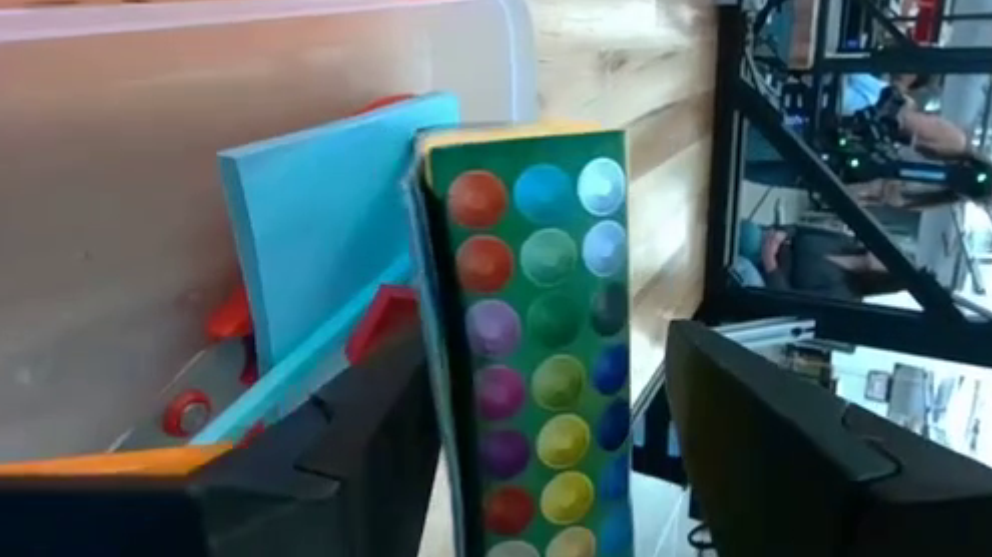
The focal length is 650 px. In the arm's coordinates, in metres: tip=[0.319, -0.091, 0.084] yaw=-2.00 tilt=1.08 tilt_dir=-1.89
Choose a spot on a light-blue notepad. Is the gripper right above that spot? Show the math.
Light-blue notepad: pixel (325, 233)
Going straight down, the gripper lands at: (251, 283)
Offset right in the picture ≈ 0.020 m
Offset up in the picture ≈ 0.007 m
Picture right, in the arm's axes = (cos(yaw), sin(yaw)) = (cos(-2.00), sin(-2.00)) = (-0.416, -0.909)
Picture up, in the arm's axes = (-sin(yaw), cos(yaw)) = (0.909, -0.416)
Move = offset right * picture right + offset up * picture up = 0.020 * (-0.416, -0.909) + 0.007 * (0.909, -0.416) = (-0.002, -0.021) m
Target = tip + move = (0.319, -0.091) + (-0.002, -0.021) = (0.317, -0.112) m
Length of the move = sqrt((-0.002)^2 + (-0.021)^2) = 0.021 m
Lined up (within 0.02 m)? 0.021 >= 0.02, so no
